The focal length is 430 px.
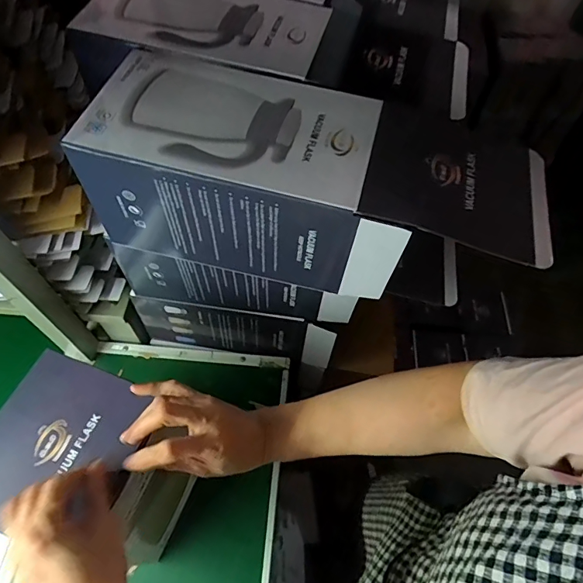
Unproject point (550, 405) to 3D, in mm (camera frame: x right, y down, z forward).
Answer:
(181, 80, 303)

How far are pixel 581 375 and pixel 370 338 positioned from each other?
1.477 ft

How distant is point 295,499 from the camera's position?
1.035 metres

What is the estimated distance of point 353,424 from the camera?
1.324 ft

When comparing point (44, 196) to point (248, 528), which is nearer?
point (44, 196)

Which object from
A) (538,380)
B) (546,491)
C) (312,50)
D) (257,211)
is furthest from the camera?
(312,50)

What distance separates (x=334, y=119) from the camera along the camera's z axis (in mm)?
403

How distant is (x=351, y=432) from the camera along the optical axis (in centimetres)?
40.5

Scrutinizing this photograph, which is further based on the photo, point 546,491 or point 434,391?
point 434,391

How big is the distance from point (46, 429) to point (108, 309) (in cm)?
28.2

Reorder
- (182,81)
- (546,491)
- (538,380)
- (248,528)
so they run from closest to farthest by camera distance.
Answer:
(546,491) → (538,380) → (182,81) → (248,528)

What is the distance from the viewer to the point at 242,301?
601 mm

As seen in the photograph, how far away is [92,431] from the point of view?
1.317ft

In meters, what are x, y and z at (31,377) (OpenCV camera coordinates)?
(-0.254, 0.085, 0.424)

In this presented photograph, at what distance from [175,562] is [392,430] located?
0.379 meters

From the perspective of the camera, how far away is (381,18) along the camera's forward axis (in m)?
0.545

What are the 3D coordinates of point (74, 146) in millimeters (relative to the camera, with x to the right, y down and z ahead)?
(-184, -123, 368)

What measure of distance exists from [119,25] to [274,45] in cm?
16.8

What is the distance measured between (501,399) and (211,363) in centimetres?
47.6

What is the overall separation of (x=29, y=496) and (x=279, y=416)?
0.706ft

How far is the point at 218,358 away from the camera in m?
0.723

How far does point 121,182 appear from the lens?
39.6 centimetres

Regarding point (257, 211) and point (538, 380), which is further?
point (257, 211)
